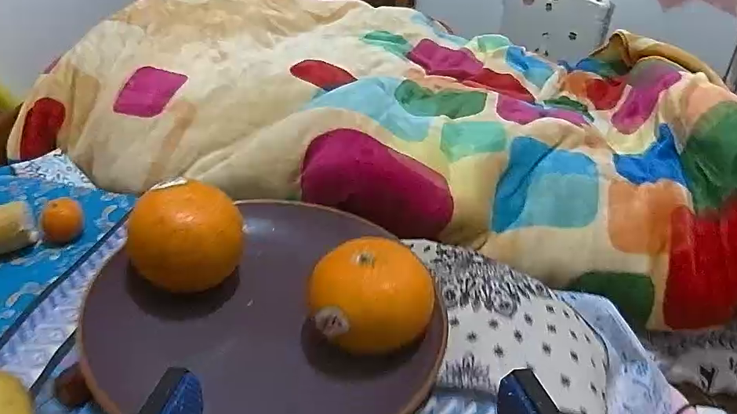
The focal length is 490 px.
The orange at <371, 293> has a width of 0.059m.
